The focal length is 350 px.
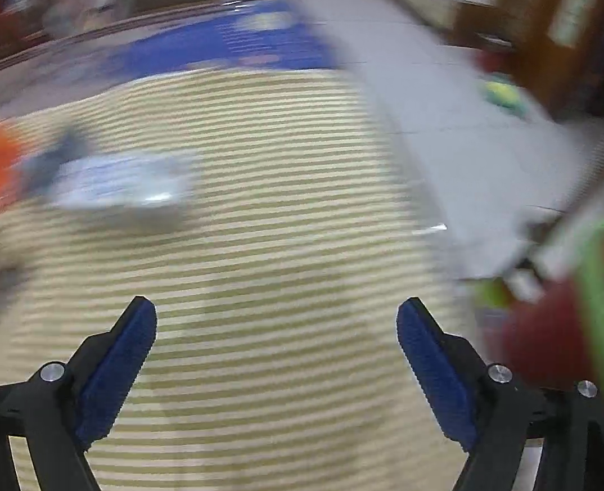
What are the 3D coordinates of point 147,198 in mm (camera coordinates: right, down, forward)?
(-112, -33, 232)

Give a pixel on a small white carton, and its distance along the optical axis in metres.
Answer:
(125, 184), 0.236 metres

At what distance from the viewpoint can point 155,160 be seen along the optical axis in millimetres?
248

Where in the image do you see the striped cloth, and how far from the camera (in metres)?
(276, 226), 0.271 metres

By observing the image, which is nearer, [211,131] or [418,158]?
[211,131]

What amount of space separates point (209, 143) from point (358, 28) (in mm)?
2132

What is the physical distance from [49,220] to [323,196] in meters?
0.25

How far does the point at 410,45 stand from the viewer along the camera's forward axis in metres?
1.88

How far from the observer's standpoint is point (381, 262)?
26.3 centimetres

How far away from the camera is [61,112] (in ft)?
1.06

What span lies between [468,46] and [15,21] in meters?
2.60

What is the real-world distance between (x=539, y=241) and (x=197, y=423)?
640mm

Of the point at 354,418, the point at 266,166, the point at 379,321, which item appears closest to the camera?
the point at 354,418

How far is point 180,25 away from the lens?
1.435 ft

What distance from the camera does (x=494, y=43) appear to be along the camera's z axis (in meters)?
1.63

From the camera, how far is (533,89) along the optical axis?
1699 mm

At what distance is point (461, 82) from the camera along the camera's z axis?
172.2cm

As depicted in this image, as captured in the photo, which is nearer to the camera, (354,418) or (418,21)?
(354,418)

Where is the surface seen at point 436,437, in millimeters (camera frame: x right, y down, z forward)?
(94, 134, 200)
